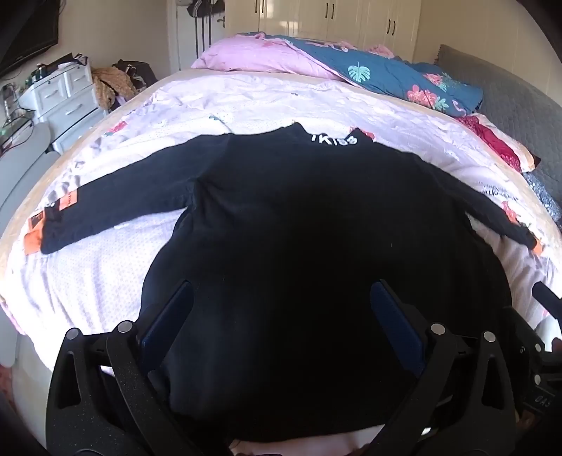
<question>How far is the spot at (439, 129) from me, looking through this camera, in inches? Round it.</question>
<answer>Around 22 in.</answer>
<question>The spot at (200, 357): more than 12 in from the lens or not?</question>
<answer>no</answer>
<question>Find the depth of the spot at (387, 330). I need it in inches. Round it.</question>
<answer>Somewhere near 3 in.</answer>
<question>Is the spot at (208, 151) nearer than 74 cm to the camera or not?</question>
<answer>yes</answer>
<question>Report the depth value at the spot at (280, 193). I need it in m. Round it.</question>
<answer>About 0.25 m from the camera.</answer>
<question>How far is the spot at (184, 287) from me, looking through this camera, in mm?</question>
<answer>The camera is 100 mm from the spot at (184, 287).</answer>
